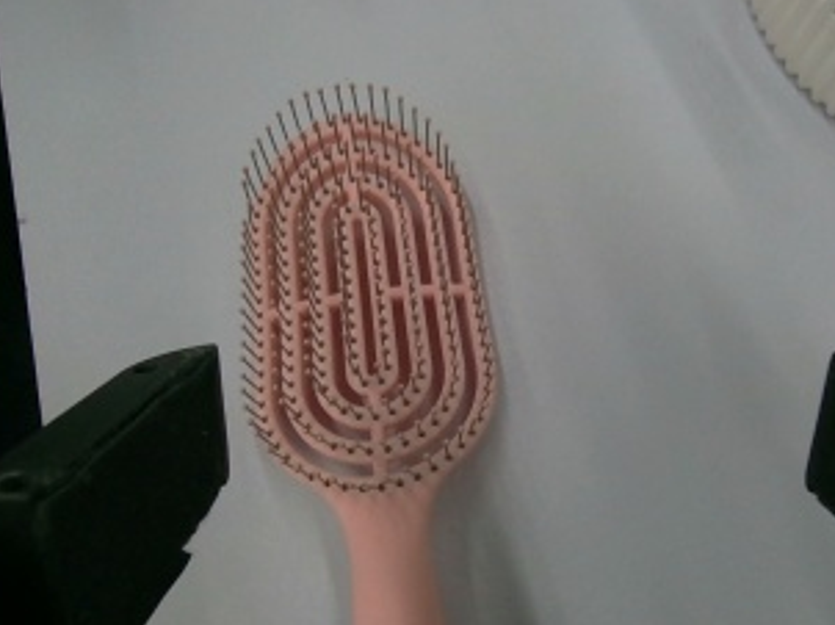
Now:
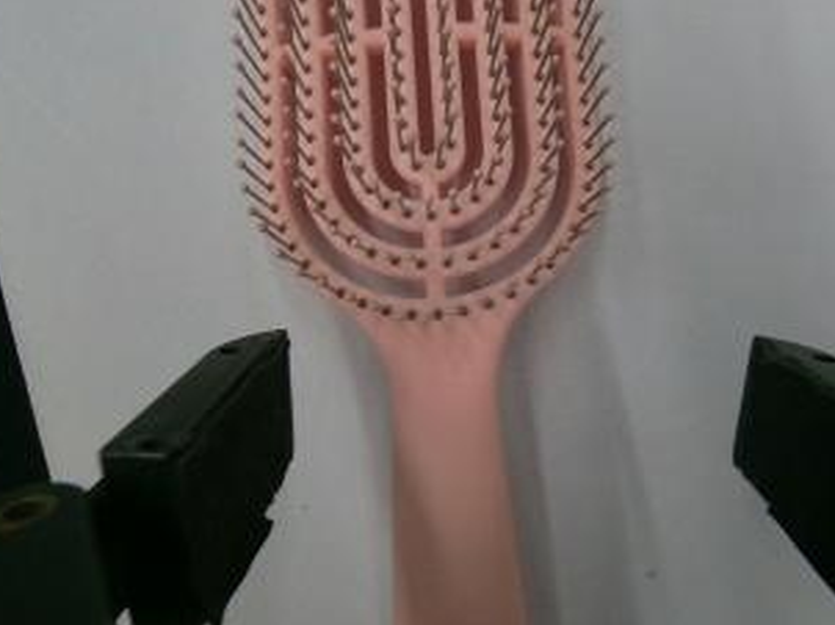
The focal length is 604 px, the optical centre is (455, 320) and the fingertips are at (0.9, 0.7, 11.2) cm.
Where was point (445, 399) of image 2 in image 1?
[388, 551]
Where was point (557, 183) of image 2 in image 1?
[465, 388]
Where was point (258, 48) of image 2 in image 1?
[255, 312]
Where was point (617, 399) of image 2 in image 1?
[532, 547]
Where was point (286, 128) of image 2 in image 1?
[274, 365]
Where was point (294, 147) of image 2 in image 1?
[279, 377]
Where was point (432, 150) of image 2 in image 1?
[375, 372]
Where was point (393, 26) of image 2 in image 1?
[346, 292]
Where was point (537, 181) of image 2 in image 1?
[449, 386]
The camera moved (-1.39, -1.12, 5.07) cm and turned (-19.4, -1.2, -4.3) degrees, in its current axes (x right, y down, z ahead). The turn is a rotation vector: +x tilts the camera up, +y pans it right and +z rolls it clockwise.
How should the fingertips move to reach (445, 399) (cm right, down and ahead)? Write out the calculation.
Match in image 1: (388, 551)
Lens distortion: small
With the camera's turn undone = (388, 551) rotated by (19.4, 1.2, 4.3) degrees = (396, 331)
Parallax in y = 331 - 399 = -68 px
Pixels from centre = 331 - 320 = 11 px
Depth = (focal length * move down - pixels from centre * move ahead) / parallax = (604 * (-1.12) - 11 * 5.07) / (-68) = (-676.48 - 55.77) / (-68) = -732.25 / (-68) = 10.8 cm
Right of the camera = (x - centre x) * depth / focal length = (445 - 455) * 10.8 / 604 = -0.2 cm
Down from the camera = (y - centre y) * depth / focal length = (399 - 320) * 10.8 / 604 = 1.4 cm
Offset = (right, down, depth) - fingertips = (-0.2, 1.4, 10.8) - (0.9, 0.7, 11.2) = (-1.1, 0.7, -0.4) cm
Is that point where the fingertips would close? yes
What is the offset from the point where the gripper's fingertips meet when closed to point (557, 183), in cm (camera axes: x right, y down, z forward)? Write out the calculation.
Match in image 1: (465, 388)
Lens distortion: small
With the camera's turn undone = (465, 388) rotated by (19.4, 1.2, 4.3) degrees = (481, 182)
Parallax in x = 481 - 557 = -76 px
Pixels from centre = 481 - 455 = 26 px
Depth = (focal length * move right - pixels from centre * move ahead) / parallax = (604 * (-1.39) - 26 * 5.07) / (-76) = (-839.56 - 131.82) / (-76) = -971.38 / (-76) = 12.8 cm
Right of the camera = (x - centre x) * depth / focal length = (557 - 455) * 12.8 / 604 = 2.2 cm
Down from the camera = (y - centre y) * depth / focal length = (183 - 320) * 12.8 / 604 = -2.9 cm
Offset = (right, down, depth) - fingertips = (2.2, -2.9, 12.8) - (0.9, 0.7, 11.2) = (1.3, -3.6, 1.6) cm
Is that point where the fingertips would close? no
